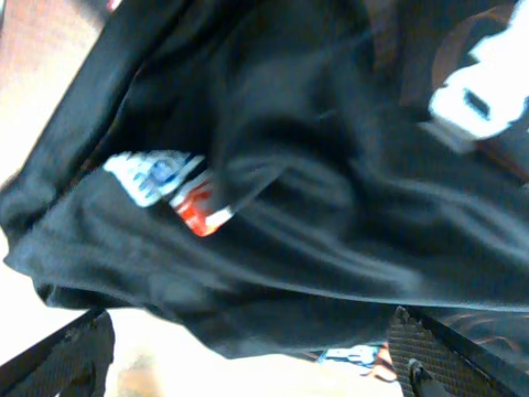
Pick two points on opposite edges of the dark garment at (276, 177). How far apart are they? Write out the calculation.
Real span ≈ 19.9 cm
Opposite edges: (22, 169), (519, 186)
Span in the image = √((519 - 22)² + (186 - 169)²) = 497 px
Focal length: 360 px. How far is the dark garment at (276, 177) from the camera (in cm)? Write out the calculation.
Distance = focal length · real span / span in the image = 360 · 19.9 / 497 = 14.4 cm
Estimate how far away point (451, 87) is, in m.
0.128
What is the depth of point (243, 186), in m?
0.133
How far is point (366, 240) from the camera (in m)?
0.150
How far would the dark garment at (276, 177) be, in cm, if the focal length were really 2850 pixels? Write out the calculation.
Distance = focal length · real span / span in the image = 2850 · 19.9 / 497 = 114.1 cm
